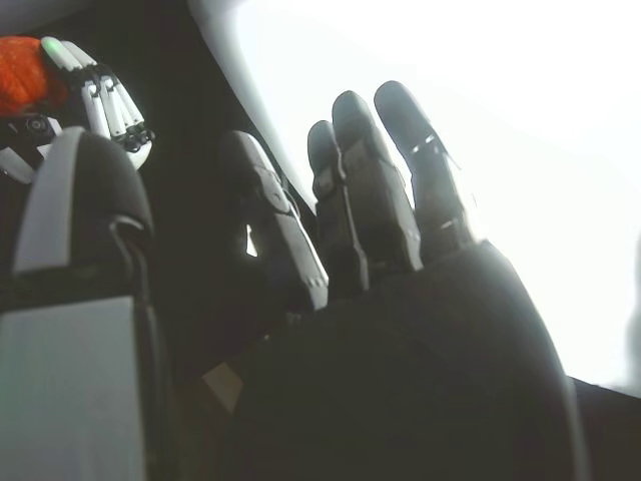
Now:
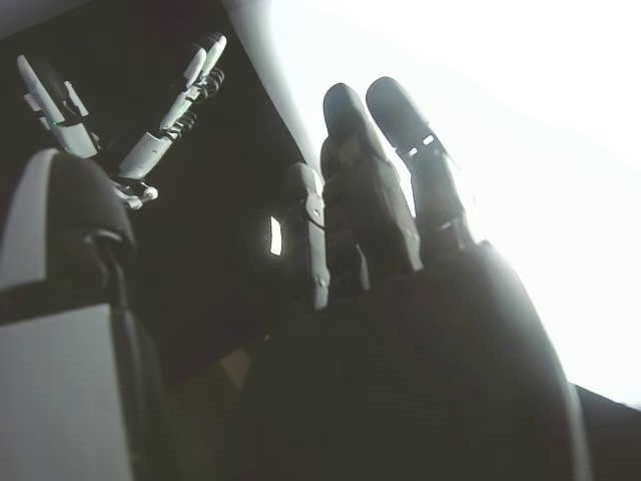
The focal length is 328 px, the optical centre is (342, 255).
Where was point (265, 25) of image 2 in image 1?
[235, 35]
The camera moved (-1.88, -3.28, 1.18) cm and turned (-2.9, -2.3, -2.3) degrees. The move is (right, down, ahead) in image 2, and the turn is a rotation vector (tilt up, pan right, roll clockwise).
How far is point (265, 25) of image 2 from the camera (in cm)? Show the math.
Match in image 1: (235, 35)
Lens distortion: small
Corrected for the turn = (235, 35) rotated by (2.9, 2.3, 2.3) degrees = (255, 9)
Shift in y = 9 - 25 = -16 px
Pixels from centre = 9 - 255 = -246 px
Depth = (focal length * move down - pixels from centre * move ahead) / shift = (328 * (-3.28) - (-246) * 1.18) / (-16) = (-1075.84 - (-290.28)) / (-16) = -785.56 / (-16) = 49.1 cm
